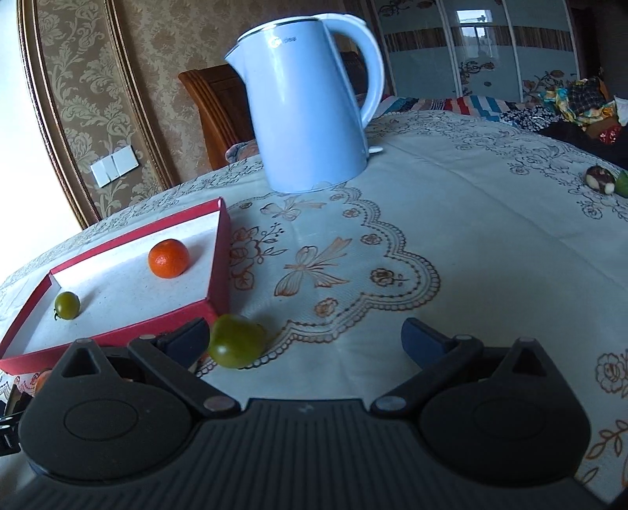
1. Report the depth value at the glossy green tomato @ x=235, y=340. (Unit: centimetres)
Roughly 15.6 centimetres.
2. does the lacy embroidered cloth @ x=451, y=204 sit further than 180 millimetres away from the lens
yes
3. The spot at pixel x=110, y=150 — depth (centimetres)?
It's about 82.2 centimetres away.
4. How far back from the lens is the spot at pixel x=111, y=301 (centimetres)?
26.6 centimetres from the camera.
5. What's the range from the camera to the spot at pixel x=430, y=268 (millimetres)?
The spot at pixel x=430, y=268 sits about 197 millimetres away.
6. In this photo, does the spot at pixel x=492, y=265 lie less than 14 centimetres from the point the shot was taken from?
no
